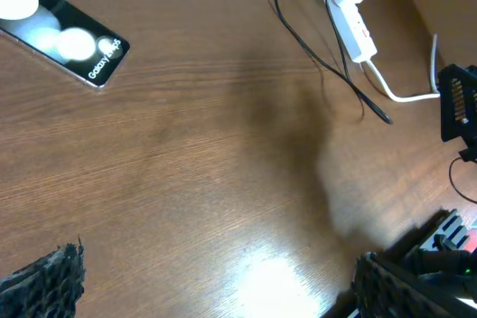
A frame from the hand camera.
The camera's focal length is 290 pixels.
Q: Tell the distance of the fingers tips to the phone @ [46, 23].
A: around 31.5 cm
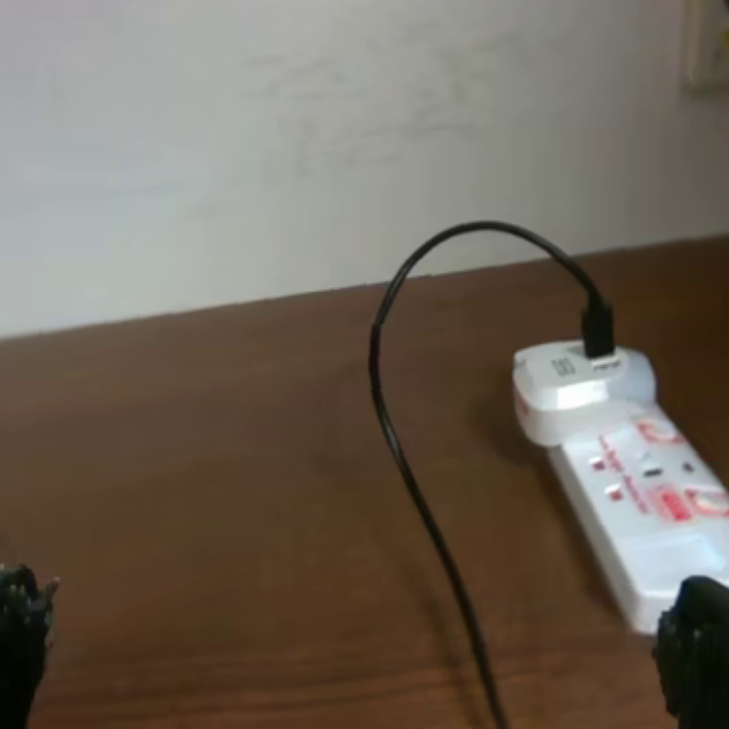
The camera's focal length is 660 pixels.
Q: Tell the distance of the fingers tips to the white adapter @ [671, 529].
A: around 23.8 cm
